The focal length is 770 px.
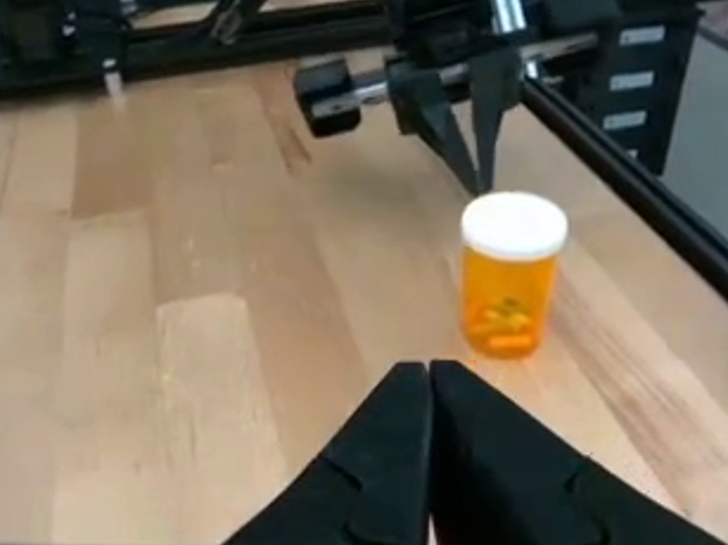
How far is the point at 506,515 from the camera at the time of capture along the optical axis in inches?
2.64

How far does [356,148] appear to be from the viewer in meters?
0.531

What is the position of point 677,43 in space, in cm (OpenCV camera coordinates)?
(29.5, -21.6, 73.3)

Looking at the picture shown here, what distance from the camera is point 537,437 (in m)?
0.081

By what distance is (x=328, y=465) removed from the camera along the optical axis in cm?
7.2

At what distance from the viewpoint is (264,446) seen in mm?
322

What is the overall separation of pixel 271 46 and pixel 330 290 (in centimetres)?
31.9

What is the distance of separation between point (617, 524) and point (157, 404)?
0.999 feet

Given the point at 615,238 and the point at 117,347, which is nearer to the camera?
the point at 117,347

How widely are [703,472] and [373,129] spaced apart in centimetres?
33.0

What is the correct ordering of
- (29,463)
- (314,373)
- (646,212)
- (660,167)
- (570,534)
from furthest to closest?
(660,167) > (646,212) > (314,373) > (29,463) > (570,534)

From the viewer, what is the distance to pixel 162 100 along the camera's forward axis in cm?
59.9

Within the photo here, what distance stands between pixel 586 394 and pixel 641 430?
0.027 metres

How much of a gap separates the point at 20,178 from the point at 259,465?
12.02 inches

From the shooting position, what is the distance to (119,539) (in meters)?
0.287

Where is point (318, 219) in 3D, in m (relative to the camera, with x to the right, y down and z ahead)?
(-0.028, -0.032, 0.459)

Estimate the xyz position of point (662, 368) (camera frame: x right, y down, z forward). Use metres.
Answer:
(0.136, 0.044, 0.358)

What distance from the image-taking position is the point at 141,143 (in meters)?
0.540

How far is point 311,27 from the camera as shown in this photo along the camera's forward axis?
67.0cm

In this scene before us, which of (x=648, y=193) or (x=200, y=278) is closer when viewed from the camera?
(x=200, y=278)

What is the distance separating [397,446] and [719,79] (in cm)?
270.6

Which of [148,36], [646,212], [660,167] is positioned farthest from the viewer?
[660,167]

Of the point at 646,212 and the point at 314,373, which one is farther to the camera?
the point at 646,212
